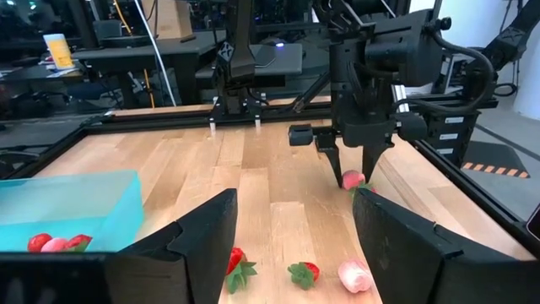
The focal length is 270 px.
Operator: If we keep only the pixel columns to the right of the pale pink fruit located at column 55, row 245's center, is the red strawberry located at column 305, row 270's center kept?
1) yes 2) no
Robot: 1
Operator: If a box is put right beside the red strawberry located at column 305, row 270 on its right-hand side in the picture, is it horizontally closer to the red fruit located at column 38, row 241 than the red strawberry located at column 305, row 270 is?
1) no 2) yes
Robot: 1
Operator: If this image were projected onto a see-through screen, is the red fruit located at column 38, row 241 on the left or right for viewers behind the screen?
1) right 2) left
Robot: 1
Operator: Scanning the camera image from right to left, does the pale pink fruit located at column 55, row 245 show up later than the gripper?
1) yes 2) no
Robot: 1
